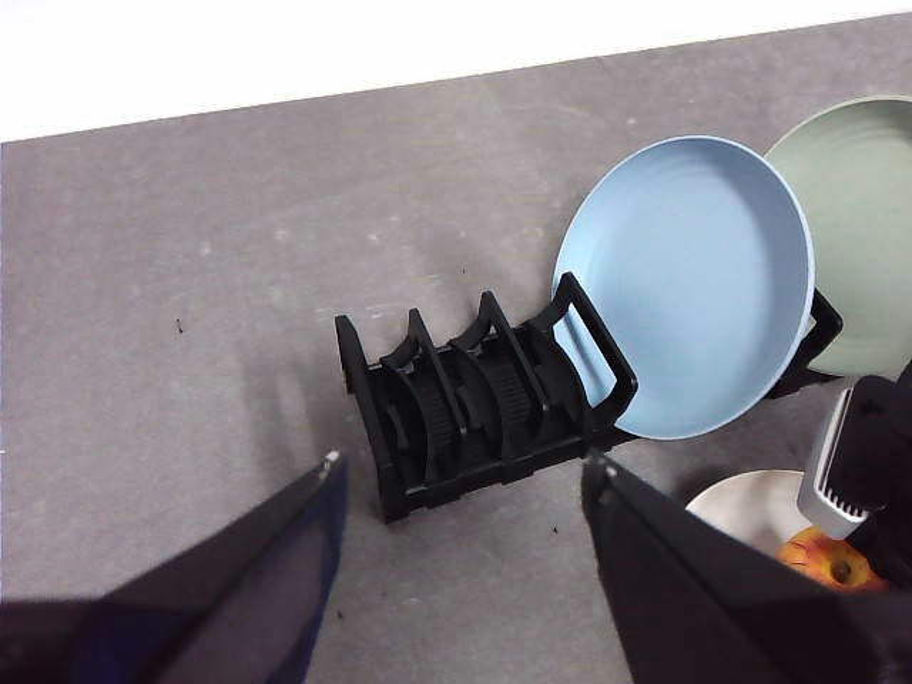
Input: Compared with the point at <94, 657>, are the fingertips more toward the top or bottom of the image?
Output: Top
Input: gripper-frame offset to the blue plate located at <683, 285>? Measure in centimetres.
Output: Right: 15.0cm, then down: 5.0cm, then forward: 33.4cm
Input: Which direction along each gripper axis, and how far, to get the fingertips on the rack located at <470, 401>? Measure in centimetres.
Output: Right: 0.2cm, then down: 13.6cm, then forward: 32.6cm
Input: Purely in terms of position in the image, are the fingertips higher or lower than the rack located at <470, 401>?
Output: Lower
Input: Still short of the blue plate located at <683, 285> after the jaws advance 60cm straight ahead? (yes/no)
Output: No
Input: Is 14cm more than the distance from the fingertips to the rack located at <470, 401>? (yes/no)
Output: No
